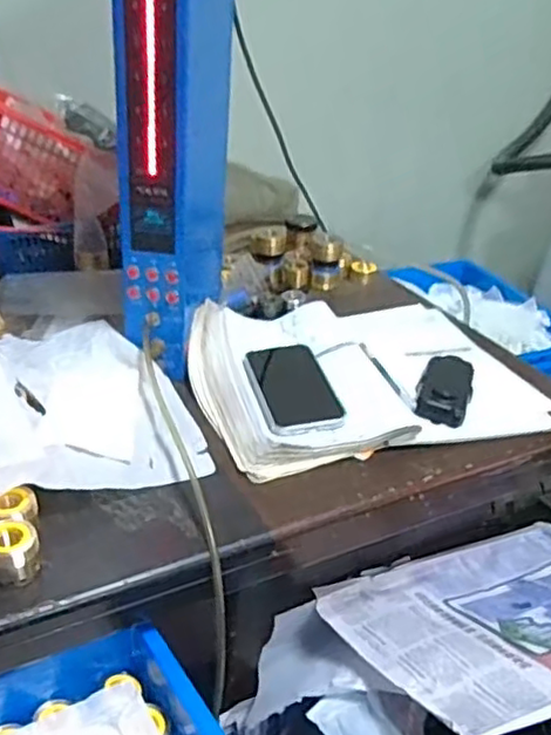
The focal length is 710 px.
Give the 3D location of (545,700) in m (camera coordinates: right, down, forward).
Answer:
(0.216, 0.270, 0.566)

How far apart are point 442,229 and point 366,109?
0.284 meters

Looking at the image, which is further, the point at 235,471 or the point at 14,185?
the point at 14,185

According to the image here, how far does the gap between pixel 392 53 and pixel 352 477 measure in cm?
90.1

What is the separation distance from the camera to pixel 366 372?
29.93 inches

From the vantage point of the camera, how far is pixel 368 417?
0.692 m

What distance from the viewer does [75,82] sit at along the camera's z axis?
3.472 feet

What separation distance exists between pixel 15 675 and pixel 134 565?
0.144m

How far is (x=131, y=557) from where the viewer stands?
1.773 feet

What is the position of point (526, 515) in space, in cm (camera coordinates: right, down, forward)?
(37.8, 23.2, 110.6)

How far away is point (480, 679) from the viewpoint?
1.971ft

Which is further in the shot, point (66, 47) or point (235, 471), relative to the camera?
point (66, 47)

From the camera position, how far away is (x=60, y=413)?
61.8cm

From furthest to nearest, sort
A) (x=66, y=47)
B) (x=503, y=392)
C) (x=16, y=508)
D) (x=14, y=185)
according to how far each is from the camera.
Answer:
(x=66, y=47), (x=14, y=185), (x=503, y=392), (x=16, y=508)

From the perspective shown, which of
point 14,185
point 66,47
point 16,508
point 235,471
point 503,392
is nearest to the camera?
point 16,508

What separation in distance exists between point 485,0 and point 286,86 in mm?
355

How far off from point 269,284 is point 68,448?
0.455m

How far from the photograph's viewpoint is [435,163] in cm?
141.1

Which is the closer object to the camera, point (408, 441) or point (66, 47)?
point (408, 441)

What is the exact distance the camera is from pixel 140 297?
27.92 inches

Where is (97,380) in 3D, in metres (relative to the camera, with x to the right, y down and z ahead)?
(-0.175, 0.015, 0.680)

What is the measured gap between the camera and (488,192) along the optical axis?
4.782 feet

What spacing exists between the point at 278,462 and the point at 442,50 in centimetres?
95.5
